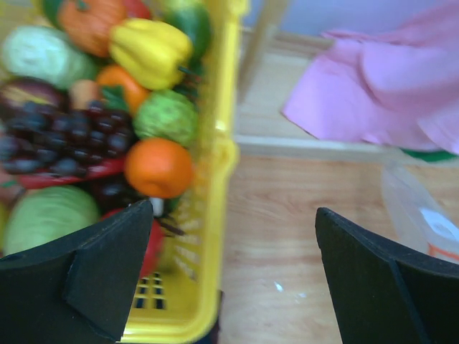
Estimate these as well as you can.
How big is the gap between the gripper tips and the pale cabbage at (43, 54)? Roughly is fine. Distance is 13 inches.
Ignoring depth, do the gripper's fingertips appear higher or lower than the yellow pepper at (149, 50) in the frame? The gripper's fingertips are lower in the frame.
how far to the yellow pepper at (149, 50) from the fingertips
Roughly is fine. The gap is 10 inches.
